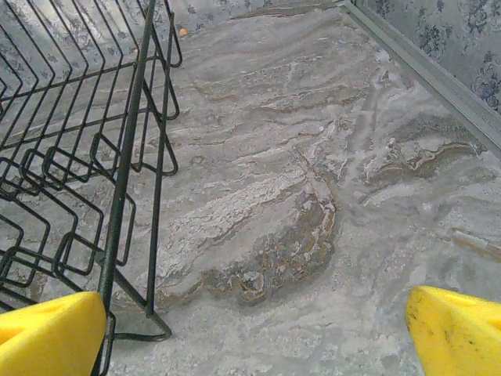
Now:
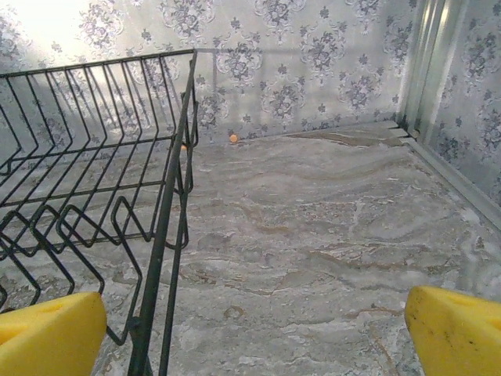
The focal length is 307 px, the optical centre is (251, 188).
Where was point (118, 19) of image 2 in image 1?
out of view
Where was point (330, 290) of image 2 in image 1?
[268, 130]
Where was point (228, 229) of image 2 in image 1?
[186, 106]
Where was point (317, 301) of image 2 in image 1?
[258, 139]
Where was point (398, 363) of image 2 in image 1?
[314, 163]
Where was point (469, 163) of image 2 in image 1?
[397, 13]
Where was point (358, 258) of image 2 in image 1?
[290, 104]
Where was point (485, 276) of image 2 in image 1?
[385, 97]
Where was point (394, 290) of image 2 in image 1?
[316, 120]
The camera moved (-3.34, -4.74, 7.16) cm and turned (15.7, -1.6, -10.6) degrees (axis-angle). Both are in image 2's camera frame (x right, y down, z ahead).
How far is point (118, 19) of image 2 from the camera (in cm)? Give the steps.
Same point in image 1: out of view, so can't triangulate
Depth by eye: about 37.2 cm
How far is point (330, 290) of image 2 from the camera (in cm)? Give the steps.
Same point in image 1: (268, 130)
Lens distortion: small
With the camera's turn undone = (268, 130) rotated by (-15.7, 1.6, 10.6) degrees = (279, 219)
Shift in y = 219 - 290 = -71 px
Pixels from centre = 219 - 188 = 31 px
Depth = (focal length * move down - pixels from centre * move ahead) / shift = (307 * (-4.74) - 31 * 7.16) / (-71) = (-1455.18 - 221.96) / (-71) = -1677.14 / (-71) = 23.6 cm
